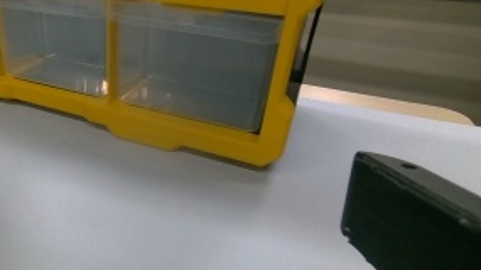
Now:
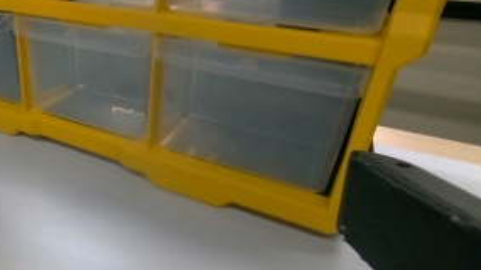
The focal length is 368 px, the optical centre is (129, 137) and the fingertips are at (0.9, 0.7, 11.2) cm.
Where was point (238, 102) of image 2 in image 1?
[183, 56]
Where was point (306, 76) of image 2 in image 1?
[234, 28]
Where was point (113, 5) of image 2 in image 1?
out of view
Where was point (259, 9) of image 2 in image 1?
out of view
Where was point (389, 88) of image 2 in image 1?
[297, 34]
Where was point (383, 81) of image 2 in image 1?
[292, 28]
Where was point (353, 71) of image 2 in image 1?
[269, 21]
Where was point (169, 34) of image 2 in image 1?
out of view
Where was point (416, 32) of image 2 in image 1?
out of view
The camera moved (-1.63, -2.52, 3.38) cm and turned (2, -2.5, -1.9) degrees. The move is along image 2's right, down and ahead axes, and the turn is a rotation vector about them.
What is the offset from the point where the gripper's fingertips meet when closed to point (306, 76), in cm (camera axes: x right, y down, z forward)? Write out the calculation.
Match in image 1: (234, 28)
Lens distortion: small
Without the rotation = (234, 28) rotated by (-2, 2.5, 1.9) degrees = (254, 44)
Shift in x = 254 - 306 = -52 px
Pixels from centre = 254 - 129 = 125 px
Depth = (focal length * move right - pixels from centre * move ahead) / shift = (368 * (-1.63) - 125 * 3.38) / (-52) = (-599.84 - 422.5) / (-52) = -1022.34 / (-52) = 19.7 cm
Right of the camera = (x - centre x) * depth / focal length = (306 - 129) * 19.7 / 368 = 9.5 cm
Down from the camera = (y - centre y) * depth / focal length = (76 - 137) * 19.7 / 368 = -3.3 cm
From the fingertips = (right, down, depth) - fingertips = (9.5, -3.3, 19.7) - (0.9, 0.7, 11.2) = (8.6, -4.0, 8.5) cm
Between the fingers? no
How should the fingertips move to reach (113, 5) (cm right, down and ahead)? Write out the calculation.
Match in image 1: out of view, so can't triangulate
Depth by eye: about 24.0 cm
Right of the camera = (x - centre x) * depth / focal length = (113 - 129) * 24.0 / 368 = -1.0 cm
Down from the camera = (y - centre y) * depth / focal length = (5 - 137) * 24.0 / 368 = -8.6 cm
From the fingertips = (right, down, depth) - fingertips = (-1.0, -8.6, 24.0) - (0.9, 0.7, 11.2) = (-1.9, -9.3, 12.8) cm
Between the fingers? no
